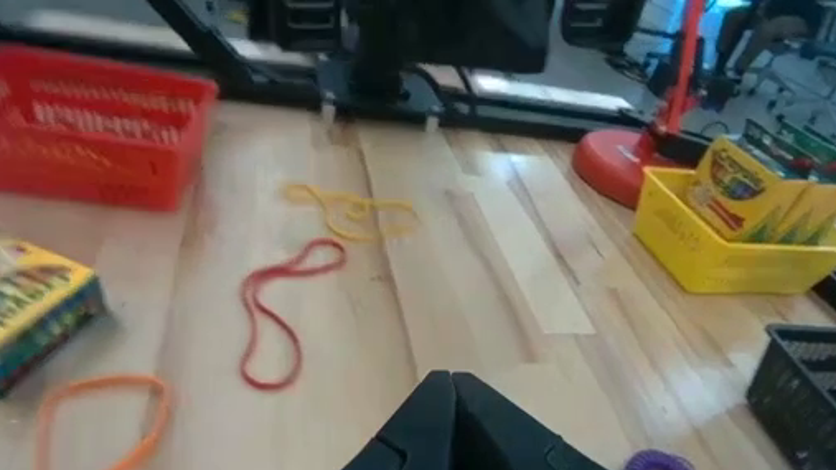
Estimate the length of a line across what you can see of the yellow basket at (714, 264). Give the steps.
True size ~ 15.6 cm
Opposite edges: (637, 211), (819, 280)
Size in the image = sqrt((819 - 637)**2 + (280 - 211)**2) = 195 px
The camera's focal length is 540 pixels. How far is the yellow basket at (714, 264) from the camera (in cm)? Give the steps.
Depth = focal length * true size / size in the image = 540 * 15.6 / 195 = 43.2 cm
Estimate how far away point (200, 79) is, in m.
0.401
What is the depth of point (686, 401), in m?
0.333
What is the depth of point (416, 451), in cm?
7.1
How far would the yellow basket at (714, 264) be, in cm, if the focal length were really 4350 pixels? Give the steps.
Depth = focal length * true size / size in the image = 4350 * 15.6 / 195 = 348.0 cm
